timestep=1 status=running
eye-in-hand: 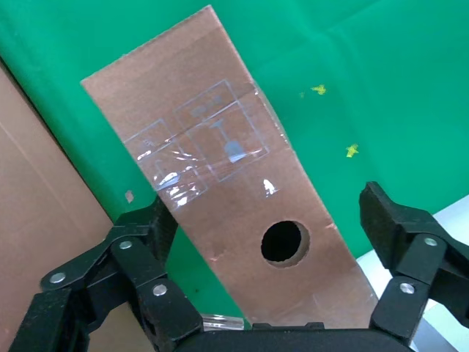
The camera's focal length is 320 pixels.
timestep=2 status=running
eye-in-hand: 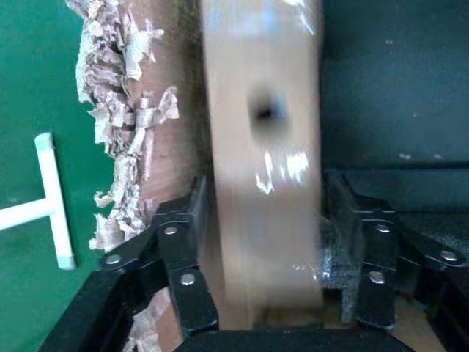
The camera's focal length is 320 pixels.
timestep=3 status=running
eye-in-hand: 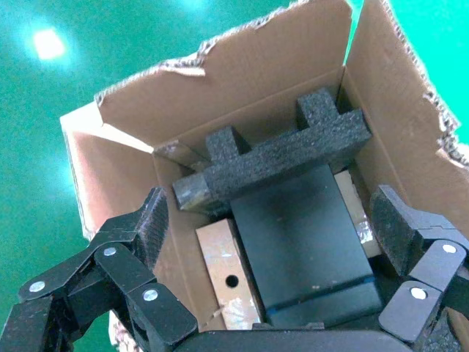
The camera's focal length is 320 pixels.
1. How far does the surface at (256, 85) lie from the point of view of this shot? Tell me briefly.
The depth is 29.0 cm.
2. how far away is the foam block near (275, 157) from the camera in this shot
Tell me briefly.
29.9 cm, roughly.
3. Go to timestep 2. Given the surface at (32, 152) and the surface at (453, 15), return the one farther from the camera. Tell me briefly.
It's the surface at (32, 152).
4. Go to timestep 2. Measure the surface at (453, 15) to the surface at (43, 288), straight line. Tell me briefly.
Estimated: 58.1 cm.
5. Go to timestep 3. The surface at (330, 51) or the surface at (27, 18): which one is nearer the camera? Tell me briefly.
The surface at (330, 51) is nearer the lens.
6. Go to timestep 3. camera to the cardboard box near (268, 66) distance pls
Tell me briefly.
It's roughly 27.1 cm from the lens.
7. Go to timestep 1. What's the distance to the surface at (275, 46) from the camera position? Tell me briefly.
34.4 cm or so.
